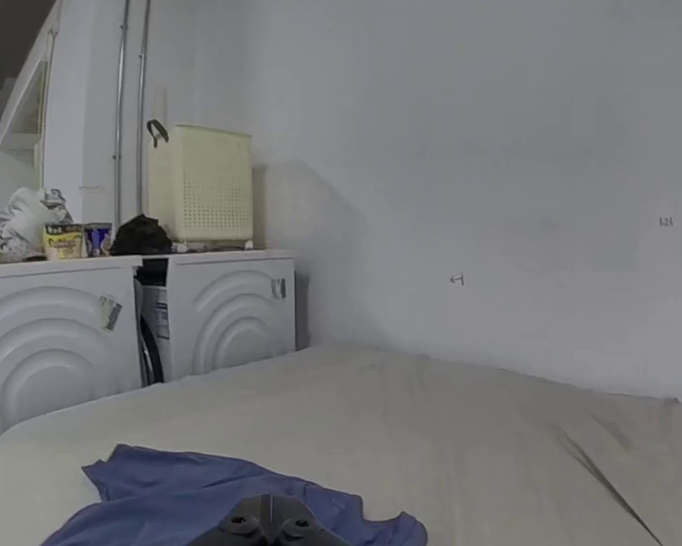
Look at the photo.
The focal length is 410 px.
| camera depth of pixel 16,292 | 29.4 inches |
| camera depth of pixel 180,357 | 44.6 inches |
| camera depth of pixel 43,290 | 31.5 inches |
| camera depth of pixel 43,149 | 82.2 inches |
| camera depth of pixel 388,74 | 56.1 inches |
